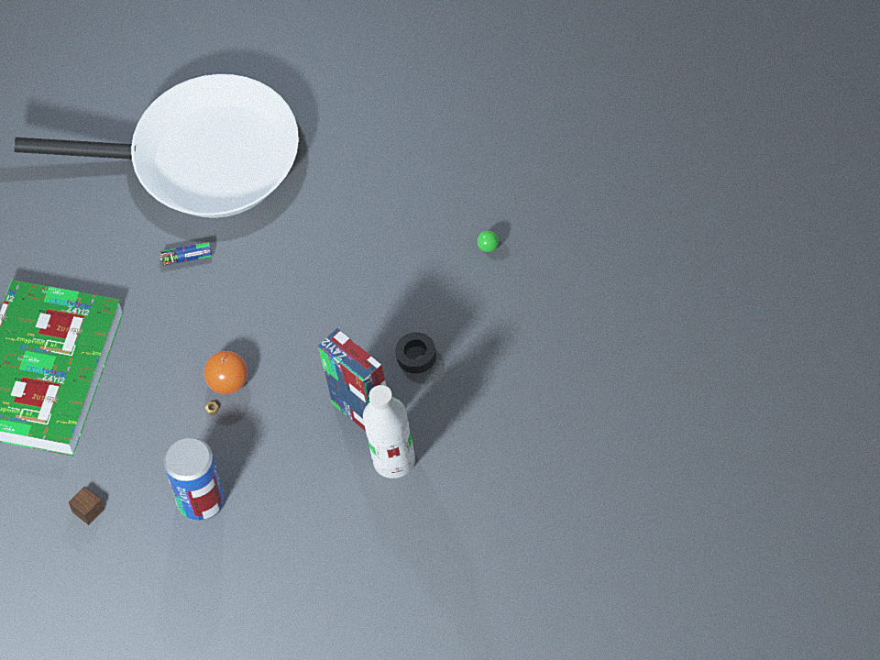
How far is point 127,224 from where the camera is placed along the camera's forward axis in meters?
5.459

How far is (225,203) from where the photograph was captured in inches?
214.84

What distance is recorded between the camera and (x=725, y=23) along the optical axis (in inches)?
218.09

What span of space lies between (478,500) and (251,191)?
605mm

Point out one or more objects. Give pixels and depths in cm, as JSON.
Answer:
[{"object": "can", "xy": [193, 478], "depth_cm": 510.1}, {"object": "book", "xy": [51, 363], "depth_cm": 531.3}]

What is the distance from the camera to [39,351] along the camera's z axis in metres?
5.324

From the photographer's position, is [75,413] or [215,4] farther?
[215,4]

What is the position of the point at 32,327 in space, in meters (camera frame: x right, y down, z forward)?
(-0.568, -0.003, 5.345)

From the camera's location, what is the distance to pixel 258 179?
547.2 centimetres

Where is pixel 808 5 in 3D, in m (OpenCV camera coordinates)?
(0.532, -0.468, 5.541)

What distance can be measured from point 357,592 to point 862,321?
79.3 centimetres

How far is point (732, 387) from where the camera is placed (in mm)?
5232

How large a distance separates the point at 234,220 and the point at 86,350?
11.77 inches

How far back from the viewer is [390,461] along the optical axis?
16.956 feet

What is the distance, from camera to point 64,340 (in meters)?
5.330

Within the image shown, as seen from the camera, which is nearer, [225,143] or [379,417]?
[379,417]

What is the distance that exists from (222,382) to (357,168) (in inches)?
16.19
